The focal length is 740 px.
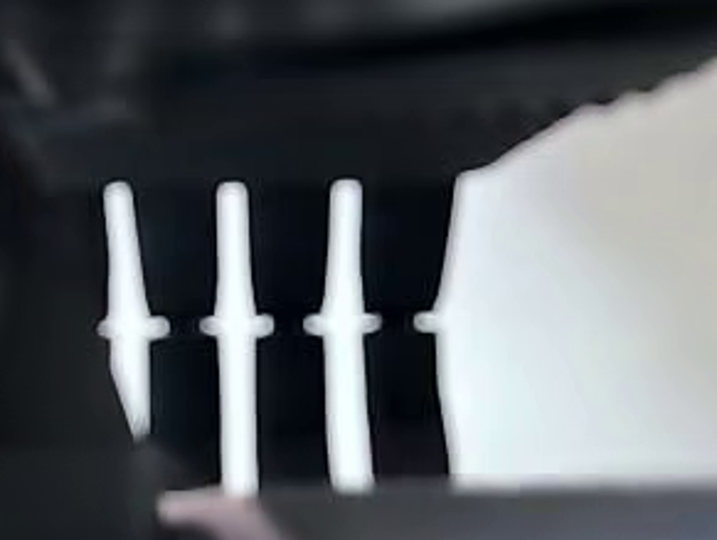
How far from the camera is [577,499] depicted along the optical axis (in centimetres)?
9.9

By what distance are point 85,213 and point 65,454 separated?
0.024 m

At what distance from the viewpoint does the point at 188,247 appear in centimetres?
13.2

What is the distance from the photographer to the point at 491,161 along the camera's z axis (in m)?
0.079

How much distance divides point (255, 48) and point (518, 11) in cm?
2.1

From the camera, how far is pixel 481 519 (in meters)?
0.093

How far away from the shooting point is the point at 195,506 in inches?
3.50

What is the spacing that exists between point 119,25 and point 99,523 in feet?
0.145

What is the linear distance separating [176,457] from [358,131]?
54 mm

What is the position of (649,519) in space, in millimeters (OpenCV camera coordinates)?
(37, 32, 97)

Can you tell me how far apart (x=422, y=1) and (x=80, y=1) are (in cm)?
2.6

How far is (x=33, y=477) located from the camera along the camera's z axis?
0.063 metres

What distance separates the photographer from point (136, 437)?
0.240ft

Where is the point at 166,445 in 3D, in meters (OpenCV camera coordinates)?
(-0.027, 0.024, 0.099)

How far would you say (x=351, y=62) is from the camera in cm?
6.3

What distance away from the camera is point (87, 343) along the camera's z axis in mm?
69

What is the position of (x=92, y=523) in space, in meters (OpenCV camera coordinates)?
(-0.025, 0.024, 0.066)

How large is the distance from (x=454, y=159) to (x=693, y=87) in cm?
22.3
